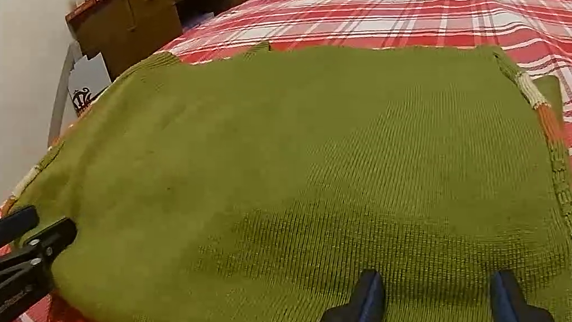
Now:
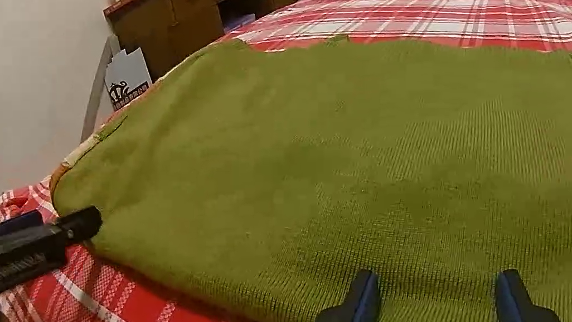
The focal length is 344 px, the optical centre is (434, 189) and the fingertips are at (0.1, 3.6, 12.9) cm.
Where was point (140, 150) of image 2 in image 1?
[72, 182]
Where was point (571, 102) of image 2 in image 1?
[487, 105]
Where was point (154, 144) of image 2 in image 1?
[85, 175]
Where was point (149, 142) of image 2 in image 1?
[80, 172]
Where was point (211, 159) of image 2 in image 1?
[143, 186]
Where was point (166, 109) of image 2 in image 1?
[96, 135]
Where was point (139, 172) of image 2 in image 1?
[73, 205]
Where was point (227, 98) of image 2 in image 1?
[154, 118]
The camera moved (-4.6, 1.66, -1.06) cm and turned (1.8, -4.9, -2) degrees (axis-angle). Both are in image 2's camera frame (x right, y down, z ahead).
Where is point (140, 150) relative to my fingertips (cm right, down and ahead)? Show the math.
Same point in image 1: (72, 182)
Lens distortion: large, but it has little effect on this depth
Without the rotation = (72, 182) rotated by (-1.8, 4.9, 2) degrees = (129, 182)
Disparity in y = 182 - 150 = 32 px
Pixels from centre = 182 - 189 = -7 px
Depth = (focal length × move down - pixels from centre × move ahead) / disparity = (344 × 1.66 - (-7) × (-1.06)) / 32 = (571.04 - 7.42) / 32 = 563.62 / 32 = 17.6 cm
Right of the camera ≈ -20.9 cm
Down from the camera ≈ -2.8 cm
Offset = (right, down, depth) - fingertips = (-20.9, -2.8, 17.6) - (0.1, 3.6, 12.9) = (-21.0, -6.4, 4.7) cm
Between the fingers? no
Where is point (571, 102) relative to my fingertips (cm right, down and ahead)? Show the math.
Same point in image 1: (487, 105)
Lens distortion: too large to triangulate
Estimated depth ≈ 19.1 cm
Right of the camera ≈ 8.3 cm
Down from the camera ≈ -5.3 cm
Offset = (right, down, depth) - fingertips = (8.3, -5.3, 19.1) - (0.1, 3.6, 12.9) = (8.2, -8.9, 6.2) cm
Between the fingers? no
